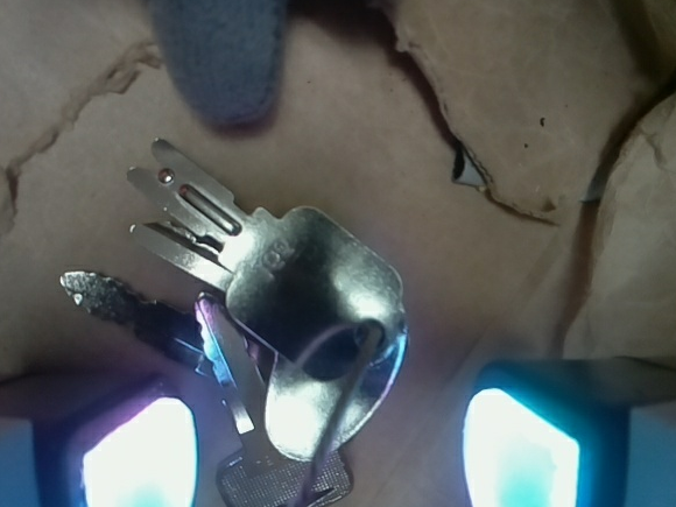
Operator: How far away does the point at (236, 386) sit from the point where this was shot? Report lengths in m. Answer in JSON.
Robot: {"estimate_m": 0.068}
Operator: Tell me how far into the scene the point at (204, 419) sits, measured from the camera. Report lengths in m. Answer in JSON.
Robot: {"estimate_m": 0.069}
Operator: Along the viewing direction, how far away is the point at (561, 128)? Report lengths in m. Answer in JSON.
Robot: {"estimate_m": 0.091}
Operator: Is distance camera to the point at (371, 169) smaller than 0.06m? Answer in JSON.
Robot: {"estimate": false}
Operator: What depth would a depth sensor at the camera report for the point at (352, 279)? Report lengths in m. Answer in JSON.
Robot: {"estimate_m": 0.065}
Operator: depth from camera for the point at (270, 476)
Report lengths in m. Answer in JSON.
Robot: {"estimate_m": 0.072}
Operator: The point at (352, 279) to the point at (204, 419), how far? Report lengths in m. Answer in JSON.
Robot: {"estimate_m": 0.038}
